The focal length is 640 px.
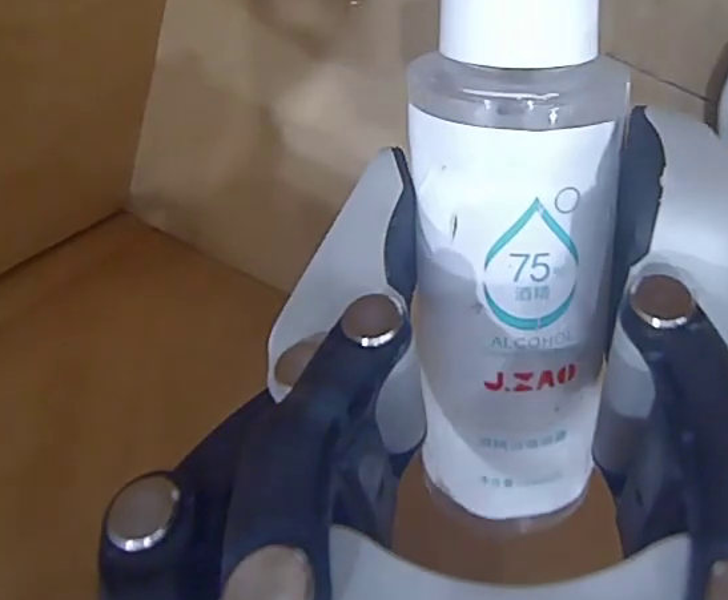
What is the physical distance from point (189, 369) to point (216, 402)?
1.2cm

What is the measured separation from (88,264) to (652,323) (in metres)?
0.16

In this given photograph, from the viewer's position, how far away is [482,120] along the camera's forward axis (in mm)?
97

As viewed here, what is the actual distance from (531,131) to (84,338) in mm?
130

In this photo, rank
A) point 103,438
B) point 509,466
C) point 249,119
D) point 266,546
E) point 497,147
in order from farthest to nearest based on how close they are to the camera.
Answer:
1. point 249,119
2. point 103,438
3. point 509,466
4. point 497,147
5. point 266,546

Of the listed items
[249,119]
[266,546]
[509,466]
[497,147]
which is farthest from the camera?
[249,119]

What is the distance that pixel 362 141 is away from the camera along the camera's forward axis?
0.606ft

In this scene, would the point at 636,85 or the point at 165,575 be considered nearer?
the point at 165,575

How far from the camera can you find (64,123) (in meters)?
0.17

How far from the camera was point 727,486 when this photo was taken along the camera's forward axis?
6.5 cm

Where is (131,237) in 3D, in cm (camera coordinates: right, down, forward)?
(-6.9, -2.0, 21.1)

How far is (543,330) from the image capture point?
0.11 metres

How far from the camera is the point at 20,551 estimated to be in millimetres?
141

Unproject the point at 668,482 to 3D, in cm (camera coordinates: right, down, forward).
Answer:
(3.5, 2.2, 7.4)

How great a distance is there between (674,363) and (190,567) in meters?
0.06

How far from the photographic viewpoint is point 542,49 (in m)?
0.09

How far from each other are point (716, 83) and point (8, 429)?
17.5 centimetres

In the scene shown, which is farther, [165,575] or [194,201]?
[194,201]

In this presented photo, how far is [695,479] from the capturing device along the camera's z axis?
0.07 meters

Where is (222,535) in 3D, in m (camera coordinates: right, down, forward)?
(-0.015, 0.025, 0.082)

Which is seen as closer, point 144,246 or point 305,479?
point 305,479

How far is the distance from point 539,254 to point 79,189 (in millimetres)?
136

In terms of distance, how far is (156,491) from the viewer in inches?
3.25
